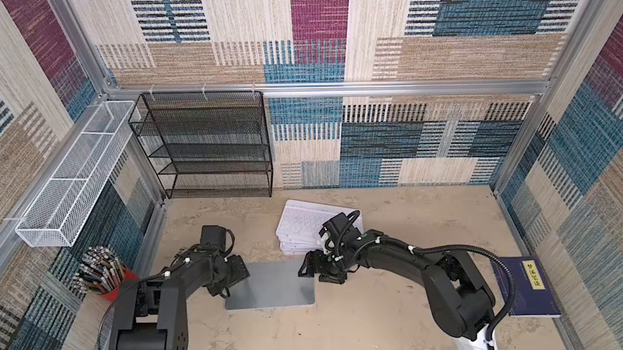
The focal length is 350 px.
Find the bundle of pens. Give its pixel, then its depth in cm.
(101, 270), 83.4 cm
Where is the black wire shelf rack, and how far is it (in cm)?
(198, 144), 112.0 cm
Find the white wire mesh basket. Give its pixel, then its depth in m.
(61, 206), 0.734 m
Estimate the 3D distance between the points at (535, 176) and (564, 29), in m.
0.398
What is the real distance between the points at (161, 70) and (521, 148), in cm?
108.1
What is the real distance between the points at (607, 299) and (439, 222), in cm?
46.3
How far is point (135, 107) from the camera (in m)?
0.906
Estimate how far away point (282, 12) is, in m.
0.817
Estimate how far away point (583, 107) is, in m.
0.864
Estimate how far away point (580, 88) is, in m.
0.879
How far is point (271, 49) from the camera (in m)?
0.890
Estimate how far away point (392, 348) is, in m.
0.885
